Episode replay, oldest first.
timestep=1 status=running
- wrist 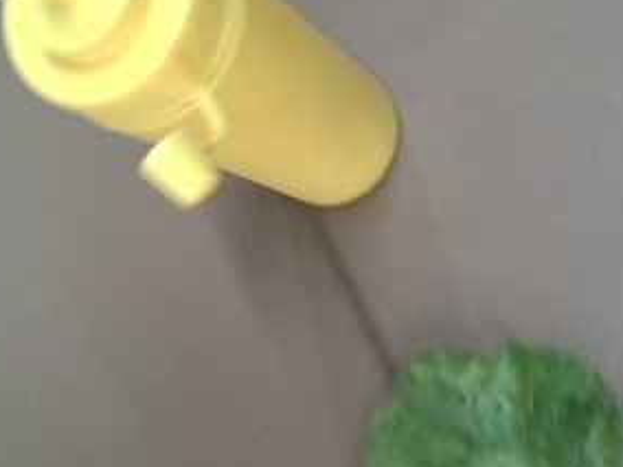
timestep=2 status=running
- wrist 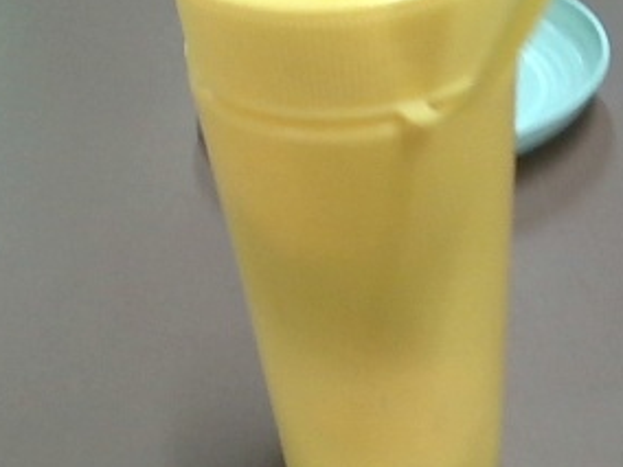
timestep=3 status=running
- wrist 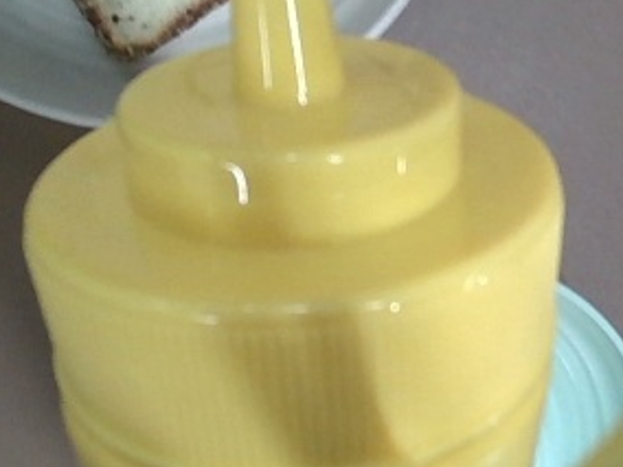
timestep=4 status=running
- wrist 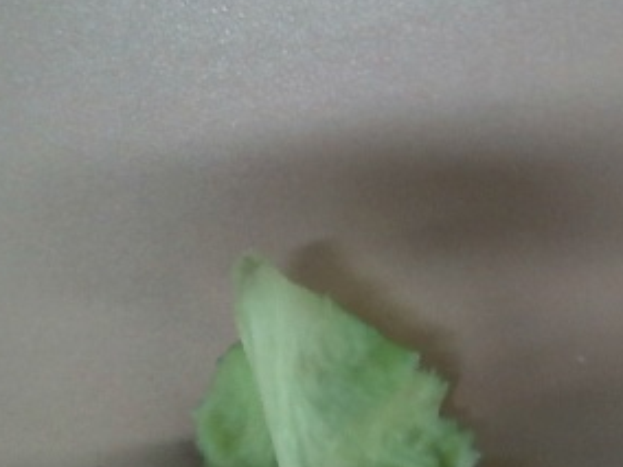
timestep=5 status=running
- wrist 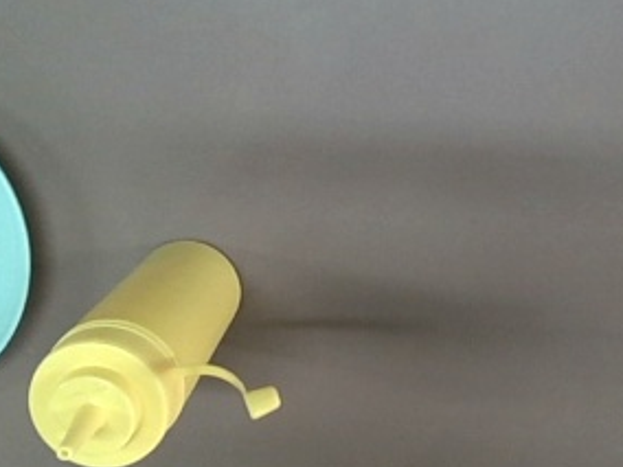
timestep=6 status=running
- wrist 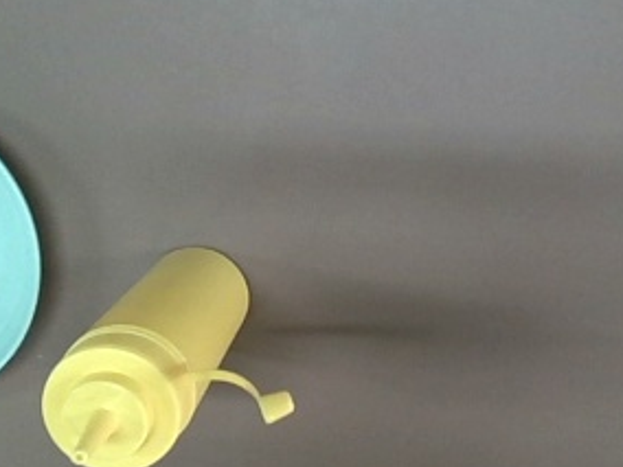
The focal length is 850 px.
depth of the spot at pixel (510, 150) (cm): 49.6
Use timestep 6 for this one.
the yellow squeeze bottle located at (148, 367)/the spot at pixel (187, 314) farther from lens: spot at pixel (187, 314)
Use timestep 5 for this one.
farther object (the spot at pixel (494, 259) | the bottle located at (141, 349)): spot at pixel (494, 259)
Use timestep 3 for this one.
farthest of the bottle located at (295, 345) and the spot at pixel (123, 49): spot at pixel (123, 49)
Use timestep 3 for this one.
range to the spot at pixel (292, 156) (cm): 7.1
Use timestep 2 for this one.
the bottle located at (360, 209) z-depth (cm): 15.1
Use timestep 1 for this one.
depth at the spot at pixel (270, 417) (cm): 37.3
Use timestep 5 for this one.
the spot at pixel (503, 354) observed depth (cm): 52.6
